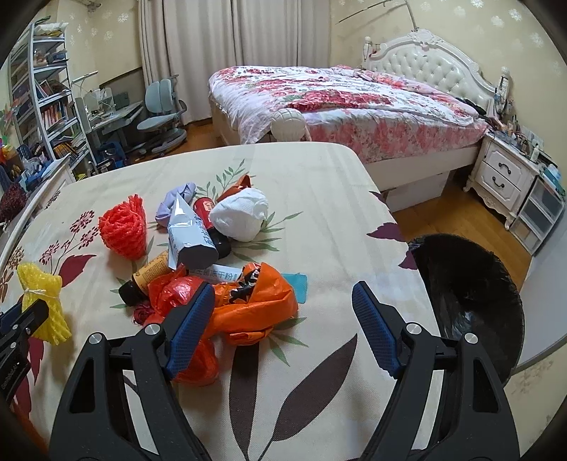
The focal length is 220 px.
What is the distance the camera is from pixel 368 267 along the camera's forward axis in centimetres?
17.9

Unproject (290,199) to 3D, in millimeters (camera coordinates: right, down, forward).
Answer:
(7, -33, 245)

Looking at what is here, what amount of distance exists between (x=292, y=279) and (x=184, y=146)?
7.548 ft

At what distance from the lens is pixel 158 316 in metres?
0.11

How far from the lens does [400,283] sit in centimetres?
16.7

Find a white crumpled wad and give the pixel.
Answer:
(241, 214)

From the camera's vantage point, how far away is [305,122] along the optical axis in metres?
0.52

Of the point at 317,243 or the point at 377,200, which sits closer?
the point at 317,243

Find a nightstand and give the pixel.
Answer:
[503, 178]

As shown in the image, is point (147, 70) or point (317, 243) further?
point (147, 70)

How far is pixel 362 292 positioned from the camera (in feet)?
0.32

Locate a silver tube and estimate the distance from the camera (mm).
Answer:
(187, 230), 158 mm

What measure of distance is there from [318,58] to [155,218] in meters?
3.26

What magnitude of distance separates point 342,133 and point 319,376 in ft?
2.16

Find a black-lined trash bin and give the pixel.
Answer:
(467, 294)

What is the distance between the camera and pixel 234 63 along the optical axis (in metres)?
2.07

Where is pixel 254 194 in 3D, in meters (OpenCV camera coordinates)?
(-0.026, -0.030, 0.185)

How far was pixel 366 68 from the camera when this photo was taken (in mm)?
2116

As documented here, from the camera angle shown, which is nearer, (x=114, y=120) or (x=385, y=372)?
(x=385, y=372)

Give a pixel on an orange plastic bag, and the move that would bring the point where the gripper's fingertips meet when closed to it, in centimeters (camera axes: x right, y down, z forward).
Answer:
(255,312), offset (-1.8, 1.2, -1.0)

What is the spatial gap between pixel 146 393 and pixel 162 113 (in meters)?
2.62

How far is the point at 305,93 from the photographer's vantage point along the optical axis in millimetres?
625
